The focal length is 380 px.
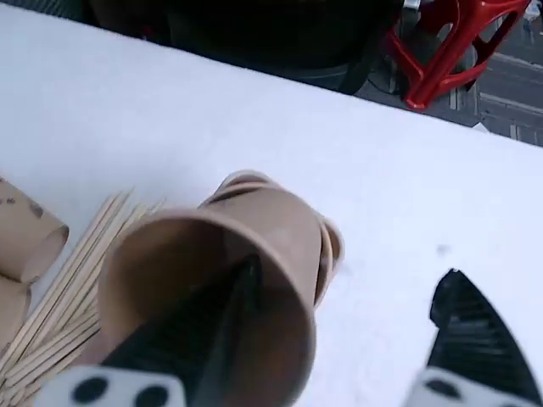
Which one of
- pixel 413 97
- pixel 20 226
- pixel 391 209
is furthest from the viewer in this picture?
pixel 413 97

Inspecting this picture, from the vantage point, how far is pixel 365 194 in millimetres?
393

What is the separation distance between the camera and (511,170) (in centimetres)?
42.6

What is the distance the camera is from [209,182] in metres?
0.374

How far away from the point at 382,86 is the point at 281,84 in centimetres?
100.8

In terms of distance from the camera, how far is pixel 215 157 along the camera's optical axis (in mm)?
385

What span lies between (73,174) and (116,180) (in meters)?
0.039

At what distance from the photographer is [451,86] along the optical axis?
129.6 centimetres

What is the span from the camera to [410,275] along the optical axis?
36.8 centimetres

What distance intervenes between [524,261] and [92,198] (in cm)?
42.4

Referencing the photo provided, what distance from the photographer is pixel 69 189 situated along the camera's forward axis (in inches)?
13.96

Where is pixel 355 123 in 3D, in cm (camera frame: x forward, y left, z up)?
(42.2, -9.7, 8.2)

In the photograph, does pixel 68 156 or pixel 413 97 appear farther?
pixel 413 97

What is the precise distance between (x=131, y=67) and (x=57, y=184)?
5.75 inches

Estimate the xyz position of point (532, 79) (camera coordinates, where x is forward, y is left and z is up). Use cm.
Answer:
(141.8, -97.8, 43.8)

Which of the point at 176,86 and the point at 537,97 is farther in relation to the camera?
the point at 537,97

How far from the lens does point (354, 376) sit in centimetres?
32.9
